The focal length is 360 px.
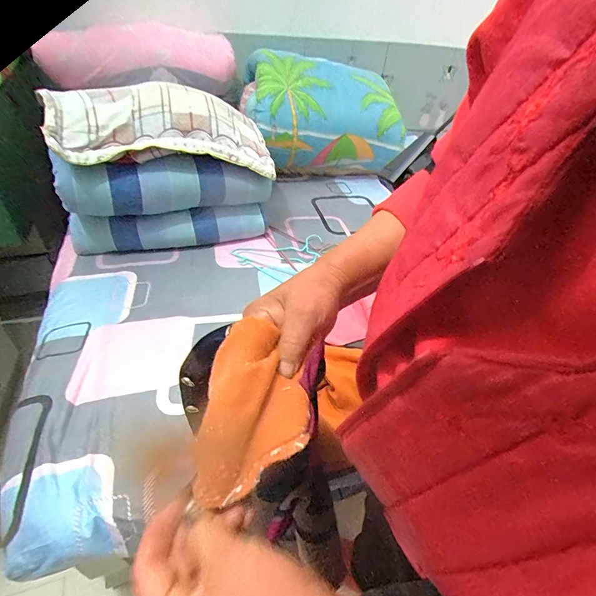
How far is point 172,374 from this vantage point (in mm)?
825

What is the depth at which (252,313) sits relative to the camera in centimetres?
28.0

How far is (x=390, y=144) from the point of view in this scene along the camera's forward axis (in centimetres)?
146.4

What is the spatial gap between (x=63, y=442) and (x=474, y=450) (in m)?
0.789

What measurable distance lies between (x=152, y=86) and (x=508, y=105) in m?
0.920

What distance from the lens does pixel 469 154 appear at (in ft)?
0.643

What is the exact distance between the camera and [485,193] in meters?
0.179

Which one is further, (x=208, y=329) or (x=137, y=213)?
(x=137, y=213)

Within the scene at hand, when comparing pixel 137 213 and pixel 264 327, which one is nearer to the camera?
pixel 264 327

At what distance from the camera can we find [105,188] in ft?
3.178

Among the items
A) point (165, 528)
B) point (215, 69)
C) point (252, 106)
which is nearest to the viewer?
point (165, 528)

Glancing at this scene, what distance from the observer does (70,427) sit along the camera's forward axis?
710mm

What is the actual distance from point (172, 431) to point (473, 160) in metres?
0.735

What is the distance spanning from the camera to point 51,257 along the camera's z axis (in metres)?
1.606

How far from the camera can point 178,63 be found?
1.428 metres

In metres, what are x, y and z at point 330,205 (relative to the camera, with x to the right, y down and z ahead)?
(0.134, -0.383, 1.482)

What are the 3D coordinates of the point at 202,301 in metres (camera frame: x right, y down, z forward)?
(-0.282, 0.010, 1.053)

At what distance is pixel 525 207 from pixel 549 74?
0.065 meters

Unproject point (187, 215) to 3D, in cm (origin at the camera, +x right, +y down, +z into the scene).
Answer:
(-34.6, -25.6, 111.1)

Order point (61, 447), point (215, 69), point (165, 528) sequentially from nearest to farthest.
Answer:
point (165, 528)
point (61, 447)
point (215, 69)

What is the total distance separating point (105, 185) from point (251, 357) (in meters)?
0.931

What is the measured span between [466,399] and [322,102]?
1.448 metres

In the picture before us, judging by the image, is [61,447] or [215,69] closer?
[61,447]
